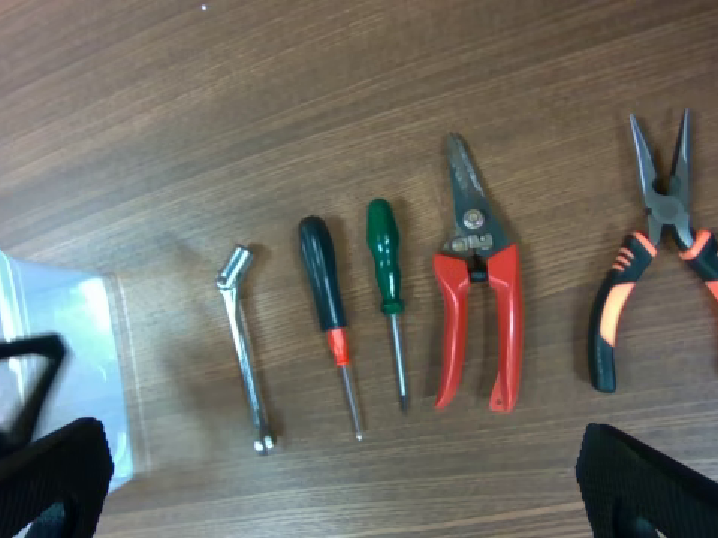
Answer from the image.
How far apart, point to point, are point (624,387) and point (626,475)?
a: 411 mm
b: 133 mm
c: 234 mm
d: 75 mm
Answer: c
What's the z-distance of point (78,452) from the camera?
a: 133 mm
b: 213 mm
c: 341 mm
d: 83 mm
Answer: d
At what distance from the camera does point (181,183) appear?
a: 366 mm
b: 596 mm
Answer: a
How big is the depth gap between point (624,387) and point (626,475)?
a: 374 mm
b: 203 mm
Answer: b
